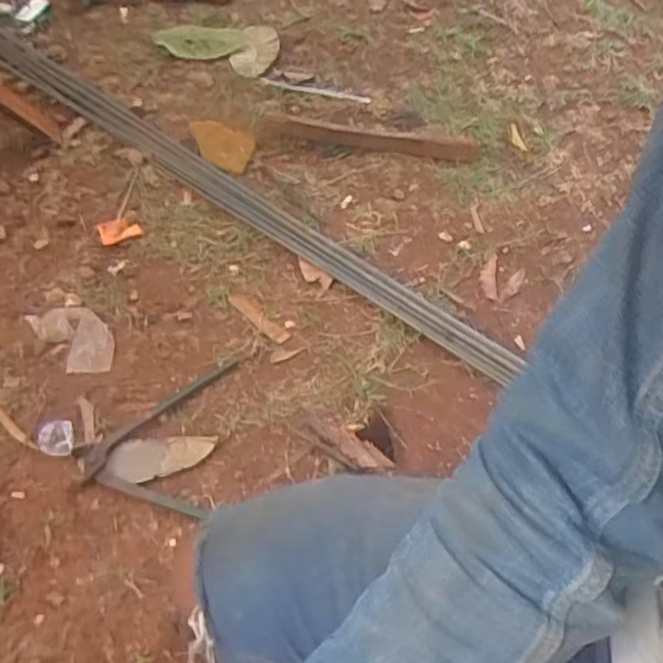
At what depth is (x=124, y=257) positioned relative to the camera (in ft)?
3.49

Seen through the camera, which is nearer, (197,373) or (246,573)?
(246,573)

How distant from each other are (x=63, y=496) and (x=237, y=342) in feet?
0.96

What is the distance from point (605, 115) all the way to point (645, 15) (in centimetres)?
39.6

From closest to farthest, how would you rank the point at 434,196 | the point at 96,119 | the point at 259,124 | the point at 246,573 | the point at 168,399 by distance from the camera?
1. the point at 246,573
2. the point at 168,399
3. the point at 434,196
4. the point at 259,124
5. the point at 96,119

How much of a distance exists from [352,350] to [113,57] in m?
1.24

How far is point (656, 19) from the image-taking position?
4.518 feet

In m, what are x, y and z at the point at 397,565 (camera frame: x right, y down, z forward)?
(0.033, 0.116, 0.330)

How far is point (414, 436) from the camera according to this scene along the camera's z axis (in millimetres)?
811

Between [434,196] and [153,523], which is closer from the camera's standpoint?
[153,523]

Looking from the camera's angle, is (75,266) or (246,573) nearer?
(246,573)

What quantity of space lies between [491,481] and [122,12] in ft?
6.84

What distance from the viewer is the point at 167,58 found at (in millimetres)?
1627

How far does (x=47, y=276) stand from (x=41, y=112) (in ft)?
1.81

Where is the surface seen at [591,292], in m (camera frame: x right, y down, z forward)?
(0.111, -0.017, 0.284)

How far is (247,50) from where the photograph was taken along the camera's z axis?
1.51 metres

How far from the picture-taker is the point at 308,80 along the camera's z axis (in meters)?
1.36

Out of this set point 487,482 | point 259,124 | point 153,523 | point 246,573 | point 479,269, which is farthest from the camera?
point 259,124

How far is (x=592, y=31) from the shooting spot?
4.478 ft

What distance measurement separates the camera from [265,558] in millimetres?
524

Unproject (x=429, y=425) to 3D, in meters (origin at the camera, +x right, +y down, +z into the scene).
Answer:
(0.120, 0.115, 0.814)

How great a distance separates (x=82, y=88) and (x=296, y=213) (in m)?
0.80

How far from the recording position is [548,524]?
0.967ft
